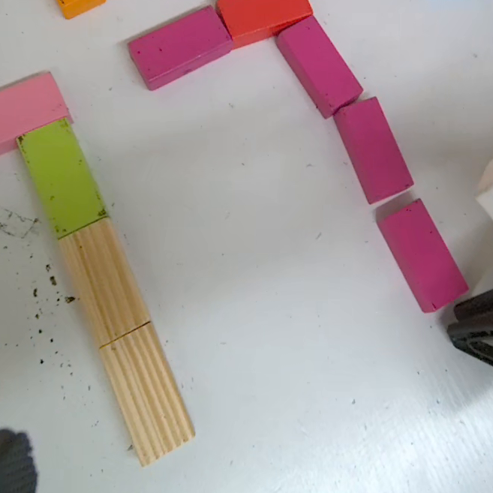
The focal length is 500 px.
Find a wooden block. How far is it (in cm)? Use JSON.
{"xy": [147, 395], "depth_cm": 25.7}
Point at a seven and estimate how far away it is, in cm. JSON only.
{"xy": [370, 150], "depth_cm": 31.6}
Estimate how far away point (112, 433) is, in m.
0.262
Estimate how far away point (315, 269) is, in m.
0.302
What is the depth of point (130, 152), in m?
0.302
